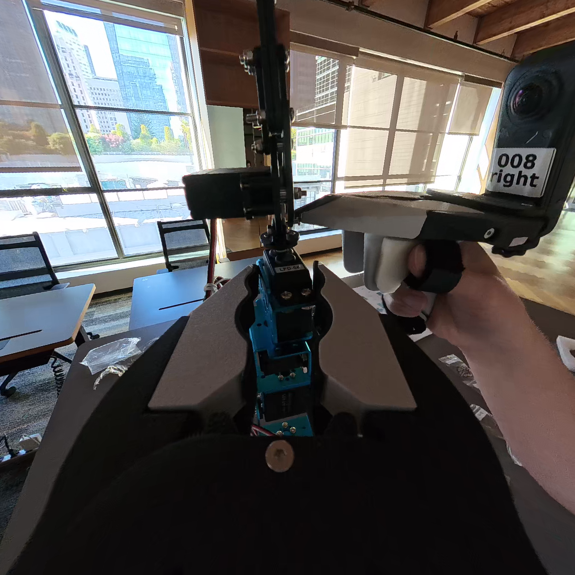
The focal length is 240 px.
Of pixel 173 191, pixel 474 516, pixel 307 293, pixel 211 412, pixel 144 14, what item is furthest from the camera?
pixel 173 191

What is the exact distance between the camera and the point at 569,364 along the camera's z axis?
501 millimetres

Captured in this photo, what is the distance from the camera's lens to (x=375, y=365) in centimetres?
7.4

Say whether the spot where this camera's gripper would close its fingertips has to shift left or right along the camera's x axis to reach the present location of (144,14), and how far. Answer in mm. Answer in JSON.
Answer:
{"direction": "left", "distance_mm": 1338}

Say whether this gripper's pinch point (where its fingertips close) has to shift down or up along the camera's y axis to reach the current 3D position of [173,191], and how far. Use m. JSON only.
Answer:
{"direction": "up", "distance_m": 1.231}

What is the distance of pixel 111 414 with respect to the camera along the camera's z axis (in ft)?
0.202

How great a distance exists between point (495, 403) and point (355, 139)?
4.673m

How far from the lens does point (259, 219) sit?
312.8 cm

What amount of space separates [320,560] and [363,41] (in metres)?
4.613

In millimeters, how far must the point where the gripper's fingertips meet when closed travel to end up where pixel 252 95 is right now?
3414

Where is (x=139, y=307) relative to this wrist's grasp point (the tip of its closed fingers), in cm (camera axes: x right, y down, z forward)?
(-92.2, 13.7, 135.0)

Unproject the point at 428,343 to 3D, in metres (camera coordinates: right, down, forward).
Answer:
(0.337, 0.134, 0.579)

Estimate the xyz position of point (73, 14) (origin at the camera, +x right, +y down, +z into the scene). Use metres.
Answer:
(-1.888, -2.415, 2.132)

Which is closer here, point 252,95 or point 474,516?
point 474,516

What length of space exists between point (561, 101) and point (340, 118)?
4.395 m

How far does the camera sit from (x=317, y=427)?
0.951ft

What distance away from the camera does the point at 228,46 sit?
2.505 m

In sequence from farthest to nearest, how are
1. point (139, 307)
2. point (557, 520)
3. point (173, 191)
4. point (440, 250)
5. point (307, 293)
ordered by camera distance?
point (173, 191) > point (139, 307) > point (557, 520) > point (440, 250) > point (307, 293)

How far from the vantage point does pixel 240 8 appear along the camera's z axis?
2320 millimetres

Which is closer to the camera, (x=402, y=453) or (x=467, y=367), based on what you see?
(x=402, y=453)

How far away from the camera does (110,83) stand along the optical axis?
2463 millimetres

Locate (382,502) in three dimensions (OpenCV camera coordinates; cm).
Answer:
(1.7, 3.9, 4.4)

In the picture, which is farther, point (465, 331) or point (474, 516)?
point (465, 331)

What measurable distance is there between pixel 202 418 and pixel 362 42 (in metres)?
4.581

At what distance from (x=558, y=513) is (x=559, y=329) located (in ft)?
1.701

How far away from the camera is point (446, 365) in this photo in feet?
1.682

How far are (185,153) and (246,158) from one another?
0.866m
